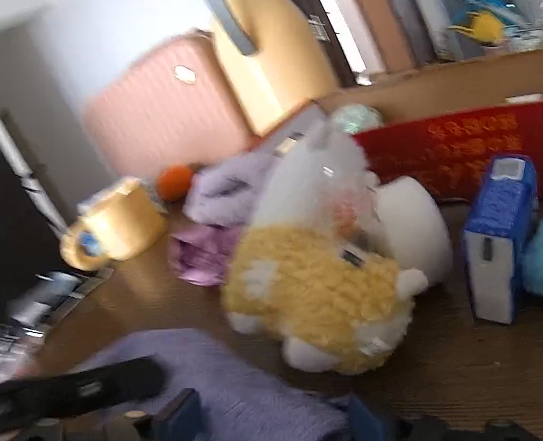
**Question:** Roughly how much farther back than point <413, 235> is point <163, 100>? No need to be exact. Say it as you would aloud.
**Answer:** Forty-six centimetres.

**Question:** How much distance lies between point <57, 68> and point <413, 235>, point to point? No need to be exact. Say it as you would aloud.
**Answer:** Four hundred eleven centimetres.

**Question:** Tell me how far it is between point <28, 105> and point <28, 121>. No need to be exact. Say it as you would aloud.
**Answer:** Twenty-one centimetres.

